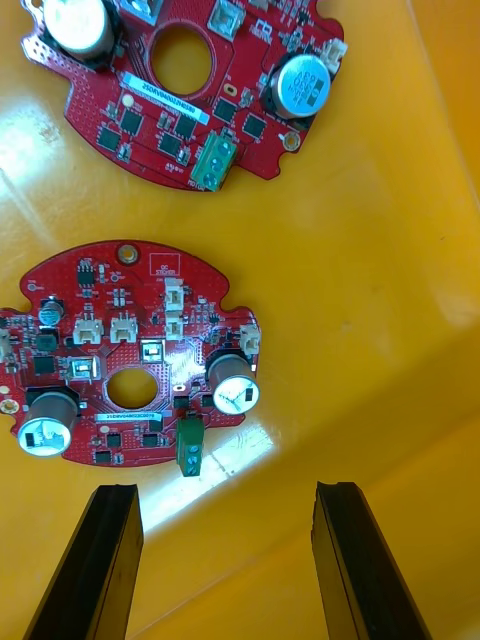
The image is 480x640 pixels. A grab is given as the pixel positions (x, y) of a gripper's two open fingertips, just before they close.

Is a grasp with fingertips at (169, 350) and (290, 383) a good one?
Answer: Yes

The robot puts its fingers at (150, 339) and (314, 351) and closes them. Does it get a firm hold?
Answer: No

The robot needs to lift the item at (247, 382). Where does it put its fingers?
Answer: [[160, 358], [295, 376]]

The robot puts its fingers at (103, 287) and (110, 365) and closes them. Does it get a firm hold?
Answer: Yes

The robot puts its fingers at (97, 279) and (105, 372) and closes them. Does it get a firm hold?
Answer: Yes

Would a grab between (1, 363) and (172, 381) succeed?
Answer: No

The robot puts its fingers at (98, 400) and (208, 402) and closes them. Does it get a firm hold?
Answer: No

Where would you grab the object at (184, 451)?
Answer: [[147, 442], [228, 438]]

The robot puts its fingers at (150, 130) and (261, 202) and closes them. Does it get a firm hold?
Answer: Yes

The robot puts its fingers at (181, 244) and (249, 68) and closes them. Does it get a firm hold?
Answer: No

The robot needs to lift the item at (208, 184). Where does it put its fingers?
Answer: [[168, 137], [253, 185]]

